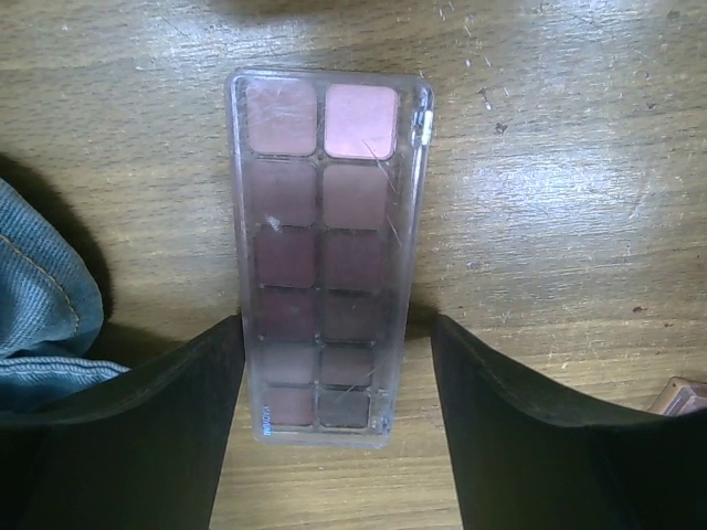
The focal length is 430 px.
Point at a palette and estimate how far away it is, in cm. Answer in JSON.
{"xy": [329, 144], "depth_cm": 11.8}
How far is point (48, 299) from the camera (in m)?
0.120
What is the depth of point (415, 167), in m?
0.123
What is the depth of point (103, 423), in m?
0.066
